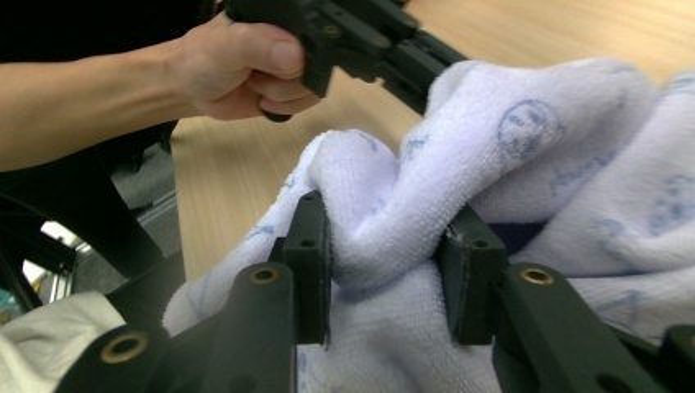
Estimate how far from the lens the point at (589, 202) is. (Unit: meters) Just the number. 0.096
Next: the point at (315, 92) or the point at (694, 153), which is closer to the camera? point at (694, 153)
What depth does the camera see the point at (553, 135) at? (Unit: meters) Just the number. 0.087
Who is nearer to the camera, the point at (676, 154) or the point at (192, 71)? point at (676, 154)
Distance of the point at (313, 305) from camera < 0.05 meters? No
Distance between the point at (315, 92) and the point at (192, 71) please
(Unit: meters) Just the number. 0.081
